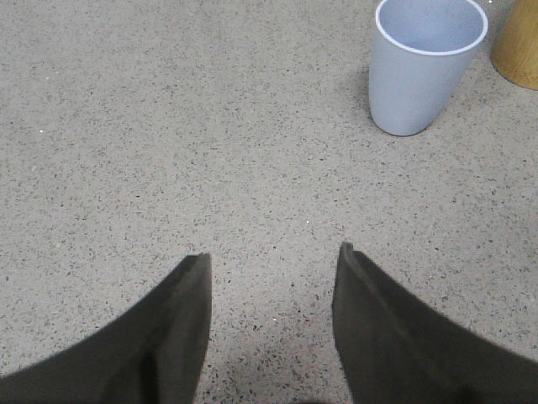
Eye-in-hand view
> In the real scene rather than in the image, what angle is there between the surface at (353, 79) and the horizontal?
0 deg
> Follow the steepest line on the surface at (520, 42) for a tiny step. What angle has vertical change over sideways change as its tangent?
89 deg
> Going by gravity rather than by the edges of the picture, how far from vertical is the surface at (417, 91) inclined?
7 deg
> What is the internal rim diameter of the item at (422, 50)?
2.7 inches
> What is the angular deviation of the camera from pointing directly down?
30 deg
